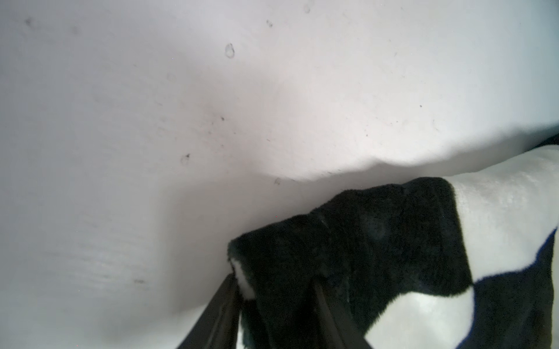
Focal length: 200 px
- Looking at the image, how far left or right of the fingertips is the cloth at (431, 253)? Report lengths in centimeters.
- right: 9.3cm
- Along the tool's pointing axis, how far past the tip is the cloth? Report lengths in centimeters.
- 2.2cm
